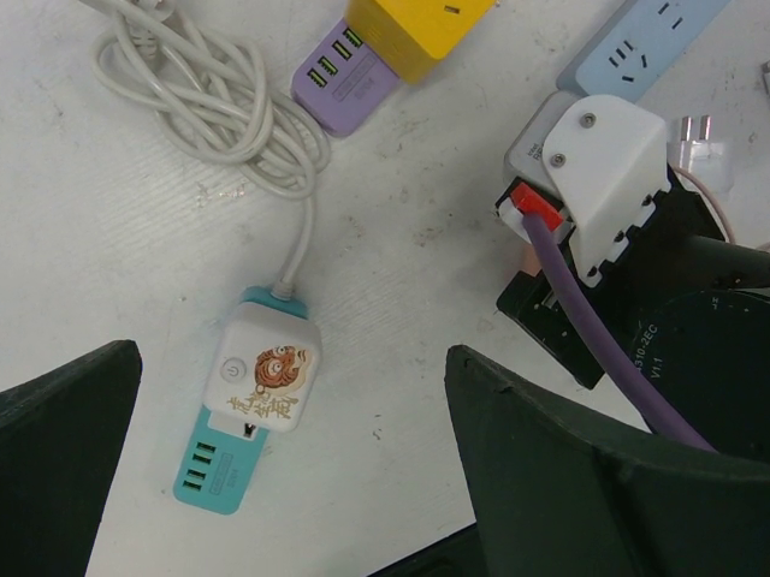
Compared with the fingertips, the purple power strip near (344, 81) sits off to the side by 24 millimeters to the right.
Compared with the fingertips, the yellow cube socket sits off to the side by 53 millimeters to the right.
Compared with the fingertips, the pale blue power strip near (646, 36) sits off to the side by 211 millimeters to the right.
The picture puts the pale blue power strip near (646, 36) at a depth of 317 millimeters.
